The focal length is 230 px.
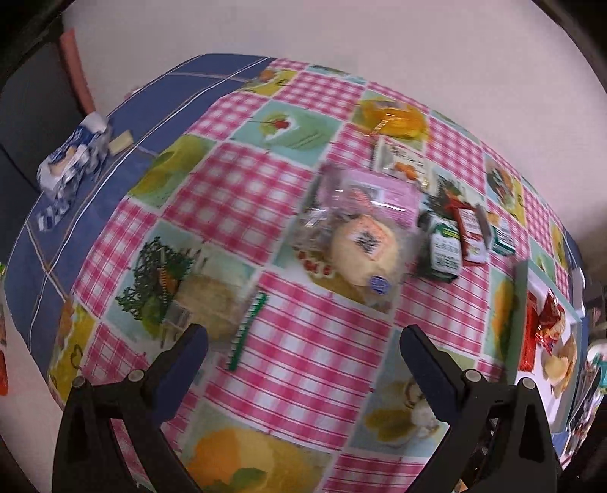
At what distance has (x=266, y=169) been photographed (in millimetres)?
243

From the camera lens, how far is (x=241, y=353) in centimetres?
16.6

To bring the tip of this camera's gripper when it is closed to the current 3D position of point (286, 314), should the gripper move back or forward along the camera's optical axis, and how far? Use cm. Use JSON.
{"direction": "forward", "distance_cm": 5.8}

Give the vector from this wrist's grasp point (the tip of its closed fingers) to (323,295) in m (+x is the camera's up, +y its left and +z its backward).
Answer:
(0.005, -0.018, -0.068)

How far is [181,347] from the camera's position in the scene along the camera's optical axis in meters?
0.080

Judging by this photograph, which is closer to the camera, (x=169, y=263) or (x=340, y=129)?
(x=169, y=263)

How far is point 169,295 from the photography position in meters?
0.182

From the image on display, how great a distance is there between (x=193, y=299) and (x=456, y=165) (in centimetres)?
39.7

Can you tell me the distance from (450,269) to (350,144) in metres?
0.197

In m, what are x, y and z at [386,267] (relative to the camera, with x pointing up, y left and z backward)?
(-0.006, -0.066, -0.174)

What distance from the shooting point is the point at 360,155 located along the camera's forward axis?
10.55 inches

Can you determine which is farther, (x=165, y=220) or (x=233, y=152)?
(x=233, y=152)

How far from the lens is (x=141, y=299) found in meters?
0.176

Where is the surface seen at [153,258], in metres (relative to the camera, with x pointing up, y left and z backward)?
(0.002, 0.143, -0.191)

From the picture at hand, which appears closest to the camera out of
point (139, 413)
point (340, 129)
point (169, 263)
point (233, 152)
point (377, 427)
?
point (139, 413)

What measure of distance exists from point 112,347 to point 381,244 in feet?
0.843

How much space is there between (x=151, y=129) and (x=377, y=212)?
34.6 cm

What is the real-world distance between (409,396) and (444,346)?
62 mm

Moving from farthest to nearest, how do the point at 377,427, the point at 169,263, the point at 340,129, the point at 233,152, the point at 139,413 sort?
the point at 340,129 > the point at 233,152 > the point at 169,263 > the point at 377,427 > the point at 139,413

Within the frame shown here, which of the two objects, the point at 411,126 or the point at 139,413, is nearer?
the point at 139,413

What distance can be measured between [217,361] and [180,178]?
19.7 centimetres

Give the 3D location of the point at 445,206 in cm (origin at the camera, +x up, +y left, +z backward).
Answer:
(6.4, -16.9, -23.2)

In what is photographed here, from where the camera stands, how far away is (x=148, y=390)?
5.6cm

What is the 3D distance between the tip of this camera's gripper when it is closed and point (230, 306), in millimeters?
64

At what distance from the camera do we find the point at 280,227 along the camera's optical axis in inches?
8.59

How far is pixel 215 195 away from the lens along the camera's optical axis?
223mm

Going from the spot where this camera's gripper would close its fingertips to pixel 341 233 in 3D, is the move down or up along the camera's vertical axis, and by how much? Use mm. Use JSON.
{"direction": "up", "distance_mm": 56}
